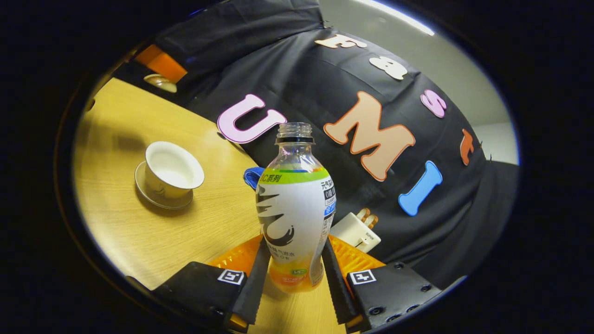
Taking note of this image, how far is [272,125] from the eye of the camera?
67.2 cm

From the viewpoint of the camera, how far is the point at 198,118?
575 mm

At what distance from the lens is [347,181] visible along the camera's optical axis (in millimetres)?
622

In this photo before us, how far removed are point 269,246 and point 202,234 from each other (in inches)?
5.45

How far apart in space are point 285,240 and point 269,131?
662 millimetres

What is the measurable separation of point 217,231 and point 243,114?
685 millimetres

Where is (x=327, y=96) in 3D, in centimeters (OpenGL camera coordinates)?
(14.3, 40.2, -62.3)

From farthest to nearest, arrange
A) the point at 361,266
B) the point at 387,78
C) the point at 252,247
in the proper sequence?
the point at 387,78 > the point at 252,247 > the point at 361,266

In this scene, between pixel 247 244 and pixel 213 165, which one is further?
pixel 213 165

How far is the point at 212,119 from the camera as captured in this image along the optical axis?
0.720 m

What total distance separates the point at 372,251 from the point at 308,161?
2.621ft

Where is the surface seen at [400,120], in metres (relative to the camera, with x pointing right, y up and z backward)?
(0.505, 0.278, -0.567)

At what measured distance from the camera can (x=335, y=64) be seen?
602mm

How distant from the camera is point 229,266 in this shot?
75 millimetres

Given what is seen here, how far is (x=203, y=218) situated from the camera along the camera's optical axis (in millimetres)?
200

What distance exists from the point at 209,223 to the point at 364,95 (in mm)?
788

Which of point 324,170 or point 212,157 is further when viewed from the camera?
point 212,157

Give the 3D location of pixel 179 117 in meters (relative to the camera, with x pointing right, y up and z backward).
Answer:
(-0.458, 0.235, -0.403)

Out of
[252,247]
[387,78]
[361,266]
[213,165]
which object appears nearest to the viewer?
[361,266]

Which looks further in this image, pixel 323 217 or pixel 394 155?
pixel 394 155

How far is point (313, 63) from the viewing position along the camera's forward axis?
0.622m

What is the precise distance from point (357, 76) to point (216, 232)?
0.900 metres

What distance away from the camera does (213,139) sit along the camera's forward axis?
1.747ft
